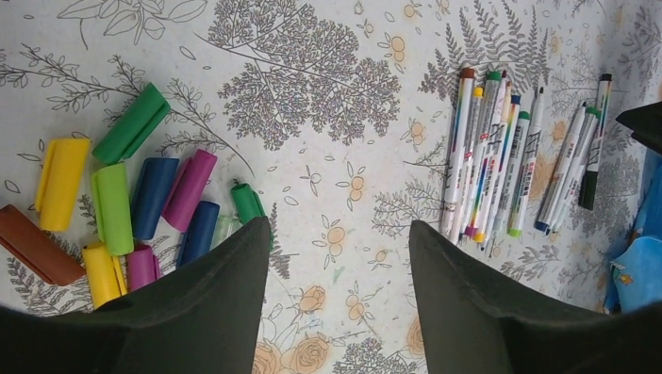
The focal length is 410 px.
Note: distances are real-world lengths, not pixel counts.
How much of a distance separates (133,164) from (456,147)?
0.21 m

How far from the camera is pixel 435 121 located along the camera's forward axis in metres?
0.29

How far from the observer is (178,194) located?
0.20 m

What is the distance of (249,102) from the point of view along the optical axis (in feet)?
0.72

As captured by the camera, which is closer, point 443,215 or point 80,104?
point 80,104

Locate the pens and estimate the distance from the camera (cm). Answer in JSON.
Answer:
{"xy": [498, 162], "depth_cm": 32.3}

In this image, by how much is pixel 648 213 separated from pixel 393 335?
40.1 cm

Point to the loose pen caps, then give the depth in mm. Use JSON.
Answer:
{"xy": [125, 204], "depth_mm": 190}

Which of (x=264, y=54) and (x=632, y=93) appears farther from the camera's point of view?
(x=632, y=93)

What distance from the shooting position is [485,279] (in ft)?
0.29

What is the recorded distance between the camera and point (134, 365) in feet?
0.18

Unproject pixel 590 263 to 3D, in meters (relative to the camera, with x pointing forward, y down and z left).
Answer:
(0.450, 0.087, -0.297)

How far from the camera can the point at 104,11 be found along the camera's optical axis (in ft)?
0.59

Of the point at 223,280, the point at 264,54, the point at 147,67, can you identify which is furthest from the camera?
the point at 264,54

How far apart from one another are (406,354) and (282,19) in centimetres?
25.9

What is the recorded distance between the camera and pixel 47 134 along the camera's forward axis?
179 millimetres

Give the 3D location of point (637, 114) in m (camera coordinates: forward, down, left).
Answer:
(0.397, -0.075, -0.315)

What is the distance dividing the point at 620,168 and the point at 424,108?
32.0cm

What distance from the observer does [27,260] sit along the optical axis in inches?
7.07
